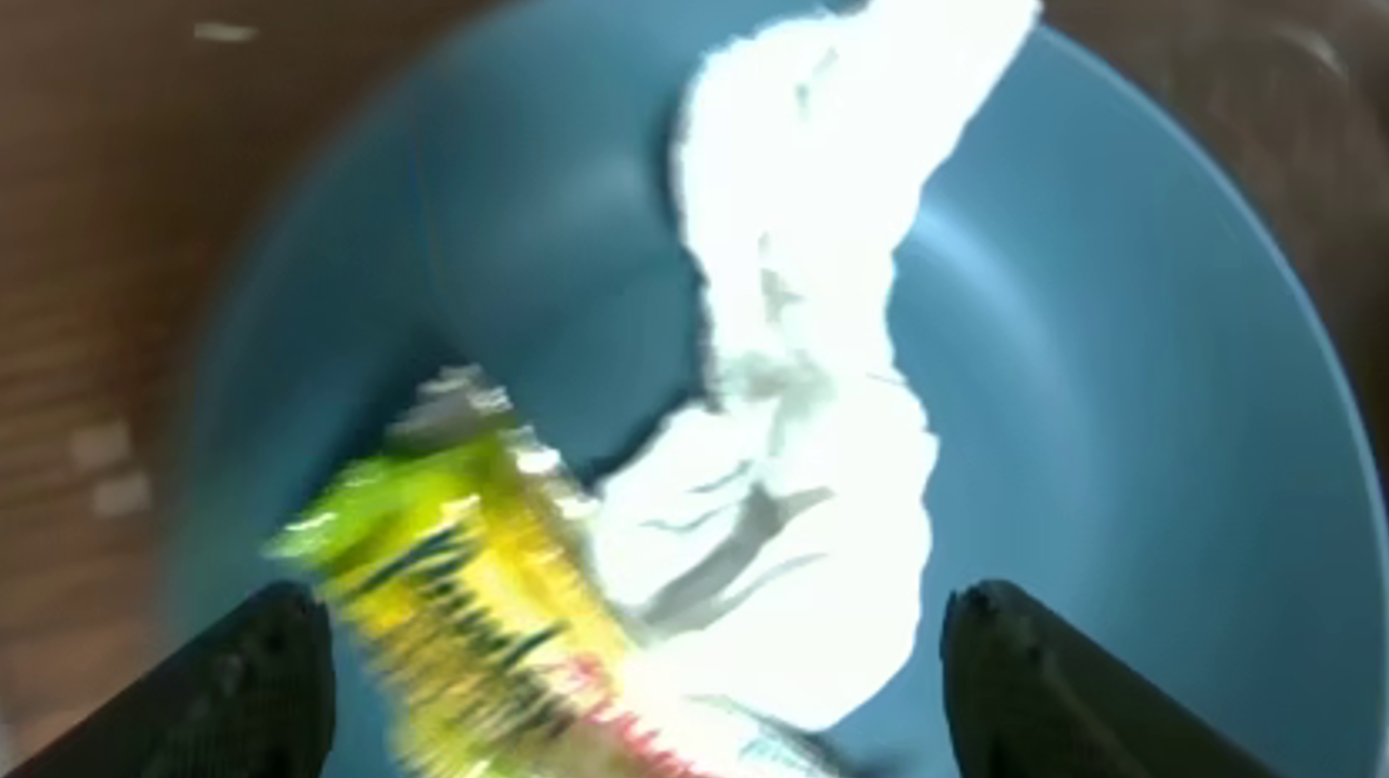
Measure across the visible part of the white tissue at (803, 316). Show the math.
Physical size ≈ 12.3 cm
Edges: (730, 698), (864, 3)
Size in the image = √((864 - 730)² + (698 - 3)²) = 708 px
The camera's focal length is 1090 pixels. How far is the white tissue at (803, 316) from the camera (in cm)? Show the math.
Depth = focal length × physical size / size in the image = 1090 × 12.3 / 708 = 18.9 cm
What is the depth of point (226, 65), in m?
0.217
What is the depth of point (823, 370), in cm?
20.7
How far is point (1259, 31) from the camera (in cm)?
27.2
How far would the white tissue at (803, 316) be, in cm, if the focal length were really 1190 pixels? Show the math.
Depth = focal length × physical size / size in the image = 1190 × 12.3 / 708 = 20.7 cm
